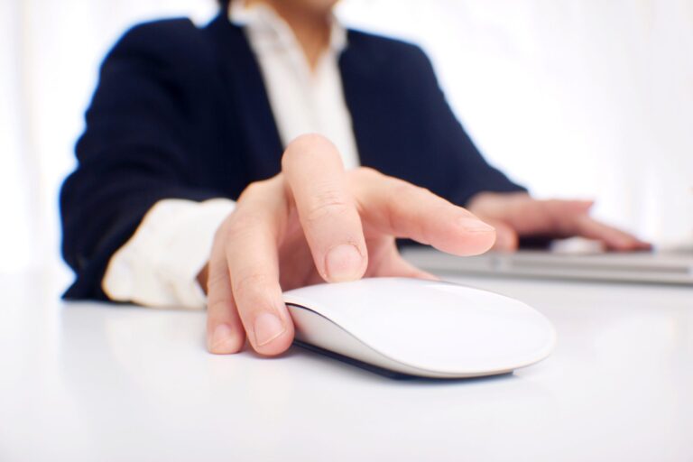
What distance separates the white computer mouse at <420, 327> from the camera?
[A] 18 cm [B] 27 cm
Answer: [B] 27 cm
